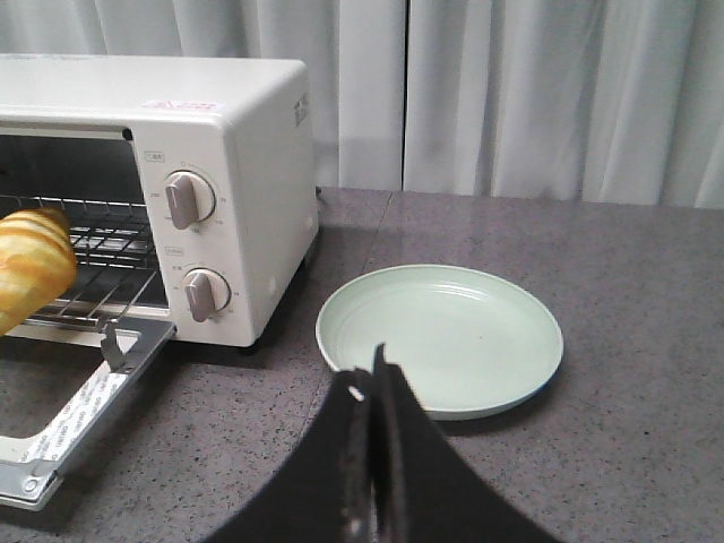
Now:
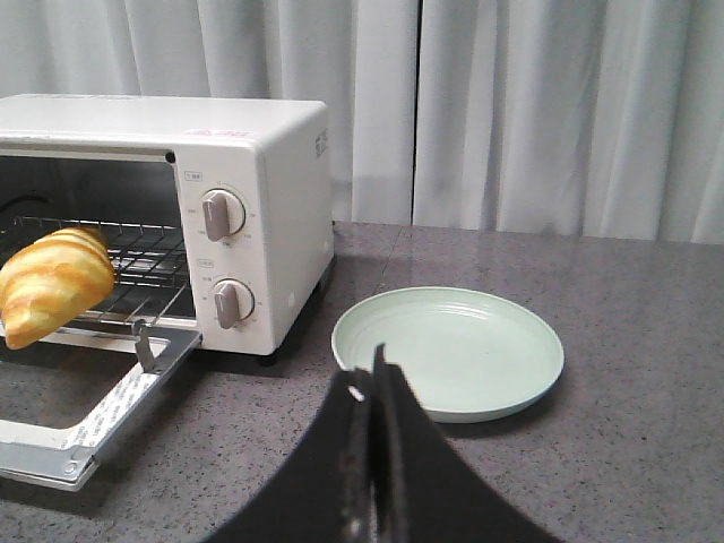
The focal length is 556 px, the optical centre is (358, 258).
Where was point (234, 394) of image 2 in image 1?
[213, 388]
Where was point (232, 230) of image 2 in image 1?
[201, 216]
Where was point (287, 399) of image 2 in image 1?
[270, 394]
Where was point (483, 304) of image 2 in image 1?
[477, 283]
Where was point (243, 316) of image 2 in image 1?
[219, 307]
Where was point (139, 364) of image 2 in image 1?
[106, 363]
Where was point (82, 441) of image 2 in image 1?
[43, 454]
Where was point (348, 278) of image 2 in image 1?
[335, 253]
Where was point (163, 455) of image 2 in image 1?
[136, 460]
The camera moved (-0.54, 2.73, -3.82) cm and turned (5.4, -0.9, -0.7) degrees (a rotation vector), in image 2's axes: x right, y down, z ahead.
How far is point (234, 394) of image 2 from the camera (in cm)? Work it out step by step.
Match in image 1: (213, 388)
Lens distortion: small
Corrected for the turn = (213, 388) rotated by (-5.4, 0.9, 0.7) degrees = (217, 442)
Parallax in y = 442 - 394 = 48 px
Pixels from centre = 442 - 258 = 184 px
Depth = (focal length * move down - pixels from centre * move ahead) / parallax = (556 * 2.73 - 184 * (-3.82)) / 48 = (1517.88 - (-702.88)) / 48 = 2220.76 / 48 = 46.3 cm
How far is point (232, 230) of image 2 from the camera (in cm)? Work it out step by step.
Match in image 1: (201, 216)
Lens distortion: small
Corrected for the turn = (201, 216) rotated by (-5.4, 0.9, 0.7) degrees = (211, 267)
Parallax in y = 267 - 230 = 37 px
Pixels from centre = 267 - 258 = 9 px
Depth = (focal length * move down - pixels from centre * move ahead) / parallax = (556 * 2.73 - 9 * (-3.82)) / 37 = (1517.88 - (-34.38)) / 37 = 1552.26 / 37 = 42.0 cm
